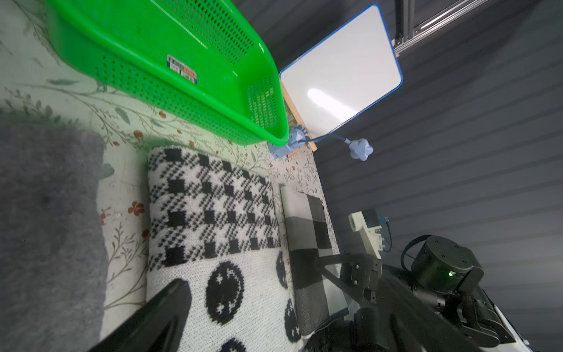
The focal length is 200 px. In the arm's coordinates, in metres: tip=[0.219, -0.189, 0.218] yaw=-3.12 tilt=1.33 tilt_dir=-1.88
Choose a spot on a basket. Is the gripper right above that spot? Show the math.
Basket: pixel (184, 54)
Going straight down, the gripper lands at: (116, 320)
Gap right in the picture ~ -0.076 m, after correcting for the viewing angle (in raw pixels, the point is right of the landing spot)
Gap up in the picture ~ 0.376 m
Picture right, in the arm's axes = (cos(yaw), sin(yaw)) = (cos(-3.12), sin(-3.12)) = (-1.000, -0.022)
Picture up, in the arm's axes = (-sin(yaw), cos(yaw)) = (0.022, -1.000)
Move = gap right * picture right + gap up * picture up = -0.076 * (-1.000, -0.022) + 0.376 * (0.022, -1.000) = (0.084, -0.374) m
Target = tip + move = (0.219, -0.189) + (0.084, -0.374) = (0.303, -0.563) m
Length of the move = sqrt(0.084**2 + (-0.374)**2) = 0.383 m
Lined up (within 0.02 m)? 0.383 >= 0.02, so no
